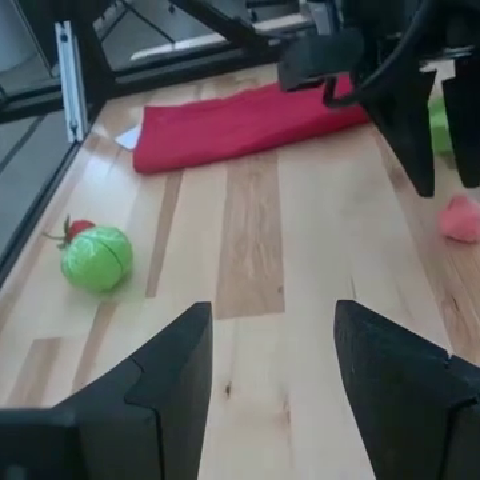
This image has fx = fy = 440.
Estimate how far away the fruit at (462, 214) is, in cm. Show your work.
Real size ≈ 3.0 cm
Edge pixels: (462, 194), (462, 242)
Size in the image = 242 − 194 = 48 px
Depth = focal length × real size / size in the image = 440 × 3.0 / 48 = 27.5 cm
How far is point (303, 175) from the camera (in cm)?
36.7
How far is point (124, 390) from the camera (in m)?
0.063
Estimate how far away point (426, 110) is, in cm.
24.4
